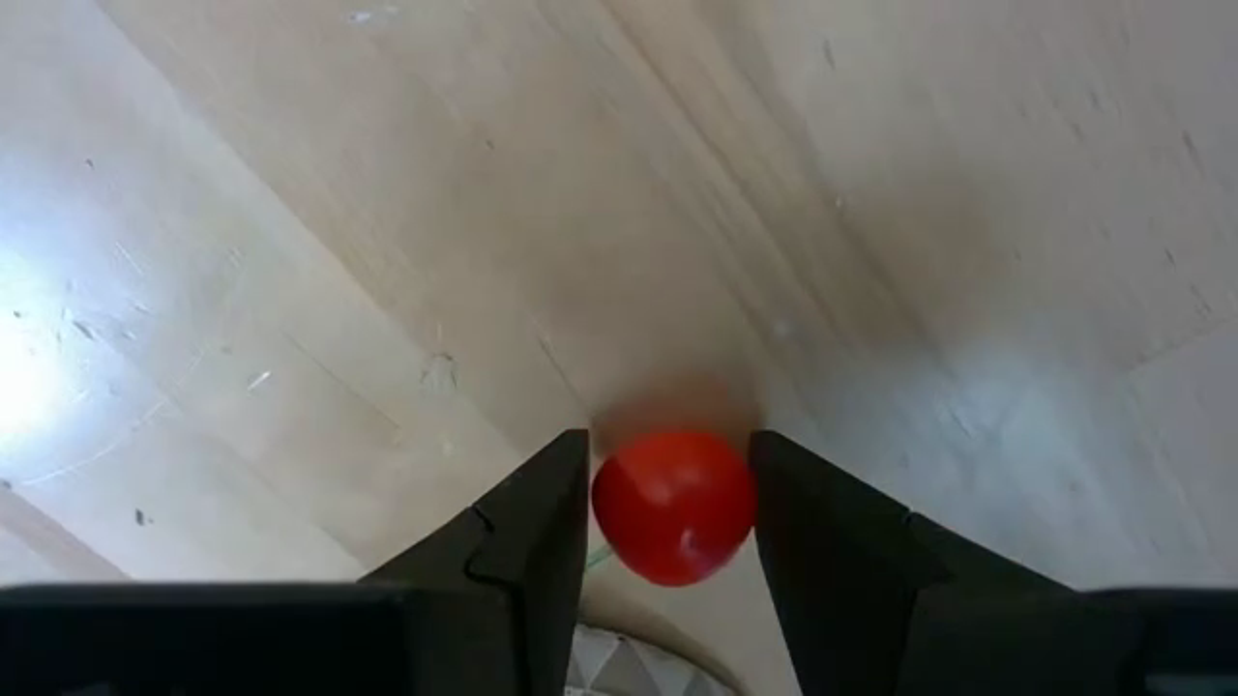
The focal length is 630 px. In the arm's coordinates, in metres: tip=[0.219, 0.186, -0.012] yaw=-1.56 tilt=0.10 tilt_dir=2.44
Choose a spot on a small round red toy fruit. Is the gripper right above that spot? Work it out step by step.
Small round red toy fruit: at (672, 484)
Going straight down, the gripper lands at: (682, 463)
Offset right in the picture ≈ -0.002 m
Offset up in the picture ≈ 0.006 m, after correcting for the viewing angle (in raw pixels, the point is below the landing spot)
Picture right, in the arm's axes = (cos(yaw), sin(yaw)) = (cos(-1.56), sin(-1.56)) = (0.011, -1.000)
Picture up, in the arm's axes = (-sin(yaw), cos(yaw)) = (1.000, 0.011)
Move = offset right × picture right + offset up × picture up = -0.002 × (0.011, -1.000) + 0.006 × (1.000, 0.011) = (0.006, 0.002) m
Target = tip + move = (0.219, 0.186) + (0.006, 0.002) = (0.225, 0.188) m
Distance to move = √(0.006² + 0.002²) = 0.006 m
Lined up (within 0.02 m)? 0.006 < 0.02, so yes
